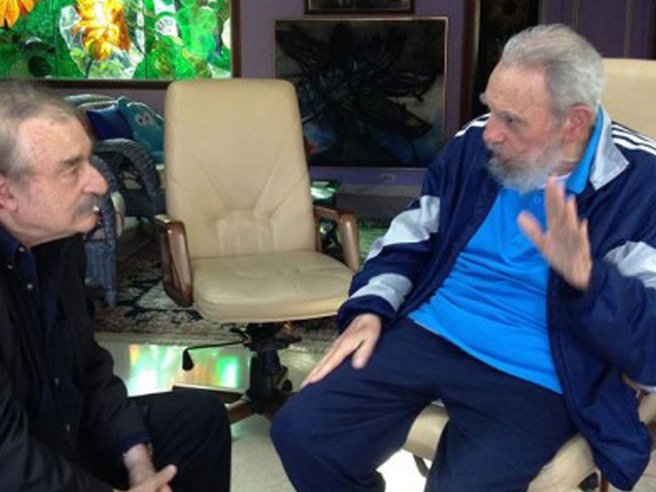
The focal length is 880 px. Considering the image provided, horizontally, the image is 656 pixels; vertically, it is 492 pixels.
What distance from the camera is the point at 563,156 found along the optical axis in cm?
170

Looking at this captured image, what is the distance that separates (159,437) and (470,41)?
5.28 meters

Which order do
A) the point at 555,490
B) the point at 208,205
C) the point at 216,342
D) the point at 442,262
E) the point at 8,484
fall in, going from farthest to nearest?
the point at 216,342 → the point at 208,205 → the point at 442,262 → the point at 555,490 → the point at 8,484

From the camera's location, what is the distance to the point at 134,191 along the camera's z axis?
15.7 ft

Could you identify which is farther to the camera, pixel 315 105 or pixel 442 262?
pixel 315 105

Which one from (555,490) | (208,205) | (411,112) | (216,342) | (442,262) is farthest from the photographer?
(411,112)

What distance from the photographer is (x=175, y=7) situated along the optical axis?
262 inches

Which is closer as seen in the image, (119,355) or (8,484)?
(8,484)

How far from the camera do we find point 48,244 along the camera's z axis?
148cm

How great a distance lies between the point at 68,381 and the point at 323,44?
533 centimetres

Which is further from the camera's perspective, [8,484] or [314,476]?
[314,476]

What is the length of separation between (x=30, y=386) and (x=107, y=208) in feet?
8.16

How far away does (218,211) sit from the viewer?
2.89m

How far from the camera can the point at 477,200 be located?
1.83m

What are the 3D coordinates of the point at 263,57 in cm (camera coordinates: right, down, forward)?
(-49, -144, 668)

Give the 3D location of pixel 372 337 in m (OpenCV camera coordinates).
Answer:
(0.09, 0.18, 1.76)

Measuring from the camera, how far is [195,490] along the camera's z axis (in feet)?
5.38

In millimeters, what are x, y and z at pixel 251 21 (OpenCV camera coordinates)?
(-583, -1702, 6633)

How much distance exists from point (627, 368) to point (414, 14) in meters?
5.32

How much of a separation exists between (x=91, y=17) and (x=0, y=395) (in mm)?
6010

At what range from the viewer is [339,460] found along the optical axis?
163 centimetres

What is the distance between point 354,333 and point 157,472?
1.52ft

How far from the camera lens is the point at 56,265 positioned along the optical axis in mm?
1474
